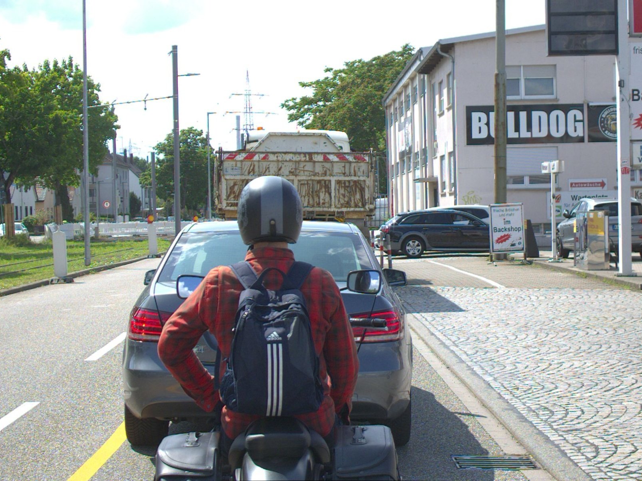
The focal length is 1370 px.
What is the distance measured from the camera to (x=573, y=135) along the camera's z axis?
1953 inches

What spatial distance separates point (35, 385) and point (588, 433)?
5.29 metres

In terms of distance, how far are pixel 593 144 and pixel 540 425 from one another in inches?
1612

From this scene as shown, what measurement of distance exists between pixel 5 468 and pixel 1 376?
4935 millimetres

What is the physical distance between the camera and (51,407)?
10.9 m

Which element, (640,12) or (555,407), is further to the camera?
(640,12)

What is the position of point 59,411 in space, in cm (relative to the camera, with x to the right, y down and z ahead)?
(-202, 132, 1062)

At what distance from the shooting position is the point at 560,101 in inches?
1950

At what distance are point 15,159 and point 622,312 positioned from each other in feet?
201

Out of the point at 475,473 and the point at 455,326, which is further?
the point at 455,326

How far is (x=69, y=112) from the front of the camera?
243 feet

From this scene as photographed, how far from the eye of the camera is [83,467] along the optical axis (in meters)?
8.38

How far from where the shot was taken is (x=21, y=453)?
8.80 m

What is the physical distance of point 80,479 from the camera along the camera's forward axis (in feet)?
25.7

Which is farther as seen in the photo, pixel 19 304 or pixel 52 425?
pixel 19 304

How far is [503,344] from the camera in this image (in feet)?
50.3

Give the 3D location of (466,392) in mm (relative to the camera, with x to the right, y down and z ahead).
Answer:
(1272, 1321, 11998)

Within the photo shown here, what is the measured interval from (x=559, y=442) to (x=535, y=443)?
156mm

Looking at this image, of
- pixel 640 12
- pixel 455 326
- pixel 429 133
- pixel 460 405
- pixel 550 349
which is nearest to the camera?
pixel 460 405

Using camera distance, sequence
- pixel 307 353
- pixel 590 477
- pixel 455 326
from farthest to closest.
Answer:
pixel 455 326, pixel 590 477, pixel 307 353

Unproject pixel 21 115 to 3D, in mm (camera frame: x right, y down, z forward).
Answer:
(-15520, -6458, 71387)

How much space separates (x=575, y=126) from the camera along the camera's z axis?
49526 mm

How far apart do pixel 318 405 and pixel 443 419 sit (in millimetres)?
5908
